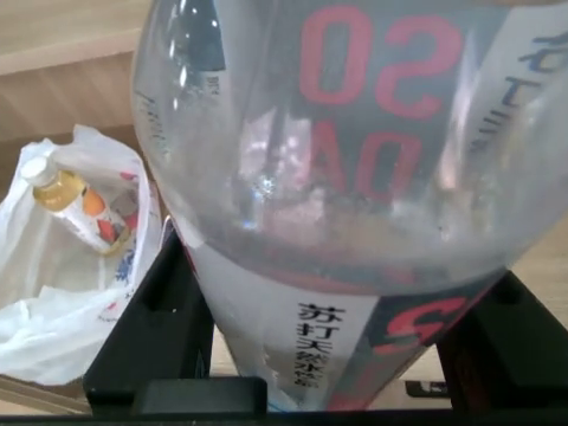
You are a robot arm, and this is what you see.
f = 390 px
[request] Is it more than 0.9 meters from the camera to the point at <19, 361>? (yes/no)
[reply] no
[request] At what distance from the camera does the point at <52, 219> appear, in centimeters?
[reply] 62.5 centimeters
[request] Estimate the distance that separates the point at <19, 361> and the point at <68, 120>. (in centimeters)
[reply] 50.7 centimeters
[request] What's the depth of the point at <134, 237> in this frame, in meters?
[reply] 0.615 meters
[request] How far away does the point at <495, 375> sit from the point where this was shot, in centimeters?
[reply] 7.1 centimeters
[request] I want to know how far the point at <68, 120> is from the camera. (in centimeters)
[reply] 79.0 centimeters
